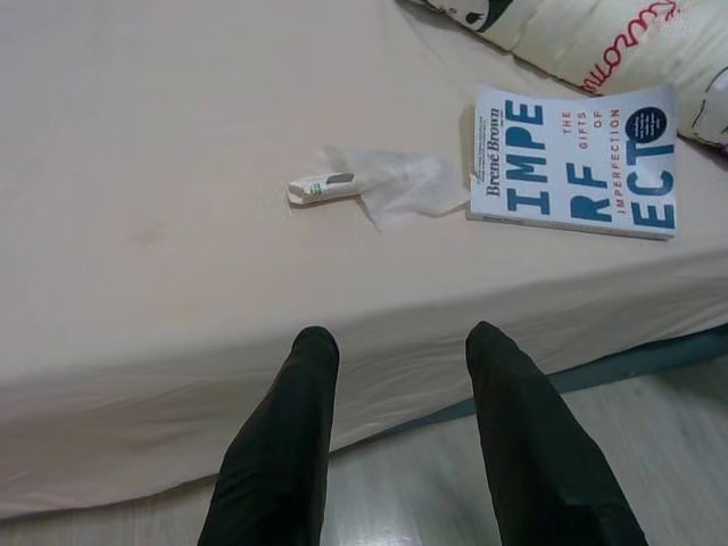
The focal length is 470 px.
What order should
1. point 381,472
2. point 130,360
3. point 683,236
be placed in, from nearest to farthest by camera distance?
point 130,360 → point 683,236 → point 381,472

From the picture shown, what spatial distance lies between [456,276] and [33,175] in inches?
16.04

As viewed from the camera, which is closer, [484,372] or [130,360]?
[484,372]

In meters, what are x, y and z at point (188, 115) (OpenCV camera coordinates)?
(-0.193, -0.165, 0.487)

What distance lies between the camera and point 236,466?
0.211ft

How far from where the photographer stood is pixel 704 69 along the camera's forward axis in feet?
1.530

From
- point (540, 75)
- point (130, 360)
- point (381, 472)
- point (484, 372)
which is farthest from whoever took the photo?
point (381, 472)

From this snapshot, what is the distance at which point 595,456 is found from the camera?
66mm

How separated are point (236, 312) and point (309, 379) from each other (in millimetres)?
316

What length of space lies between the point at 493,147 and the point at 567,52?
0.184 m

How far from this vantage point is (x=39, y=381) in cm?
35.3

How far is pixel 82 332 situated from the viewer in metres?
0.361

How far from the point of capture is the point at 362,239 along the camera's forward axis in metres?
0.419

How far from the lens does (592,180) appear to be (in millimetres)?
449

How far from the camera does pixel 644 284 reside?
43.8cm

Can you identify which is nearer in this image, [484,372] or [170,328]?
[484,372]

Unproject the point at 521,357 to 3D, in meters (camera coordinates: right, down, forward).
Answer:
(0.029, 0.017, 0.088)

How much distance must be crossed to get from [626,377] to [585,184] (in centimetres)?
55.3

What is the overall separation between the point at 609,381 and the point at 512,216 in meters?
0.563

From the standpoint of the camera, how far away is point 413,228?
428 mm

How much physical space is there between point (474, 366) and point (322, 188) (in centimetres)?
34.8

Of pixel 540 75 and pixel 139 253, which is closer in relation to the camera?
pixel 139 253

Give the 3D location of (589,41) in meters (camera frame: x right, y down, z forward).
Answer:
(0.244, -0.255, 0.511)
